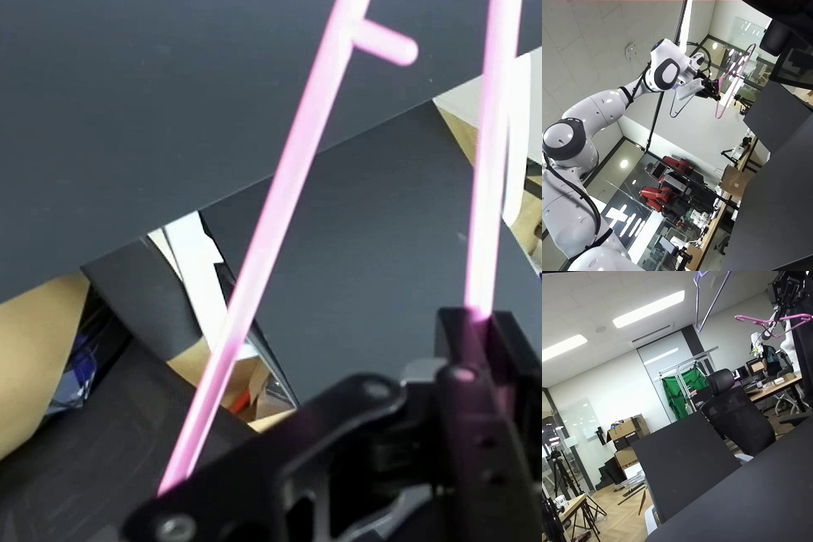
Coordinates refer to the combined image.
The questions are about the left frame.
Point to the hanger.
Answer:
[284,188]

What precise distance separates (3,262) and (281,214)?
17.48 inches

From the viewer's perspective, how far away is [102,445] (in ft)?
3.270

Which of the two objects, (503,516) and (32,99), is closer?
(503,516)

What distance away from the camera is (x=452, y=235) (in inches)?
35.76

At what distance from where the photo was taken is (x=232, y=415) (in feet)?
2.734

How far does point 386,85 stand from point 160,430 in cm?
61.0

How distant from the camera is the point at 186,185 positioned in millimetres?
587

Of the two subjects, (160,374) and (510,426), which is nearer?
(510,426)

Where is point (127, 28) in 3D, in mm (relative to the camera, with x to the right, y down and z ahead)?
(-105, -182, 488)

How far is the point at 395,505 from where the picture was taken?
0.122m

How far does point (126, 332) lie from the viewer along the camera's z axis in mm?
1033

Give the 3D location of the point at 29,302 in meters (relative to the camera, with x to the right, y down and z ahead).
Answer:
(-0.311, 0.041, 0.868)

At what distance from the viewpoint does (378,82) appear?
616 mm

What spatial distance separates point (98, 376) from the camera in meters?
1.061

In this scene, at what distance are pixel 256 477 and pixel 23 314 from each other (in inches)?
33.03

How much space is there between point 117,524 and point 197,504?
89.3cm

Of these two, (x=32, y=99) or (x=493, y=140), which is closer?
(x=493, y=140)
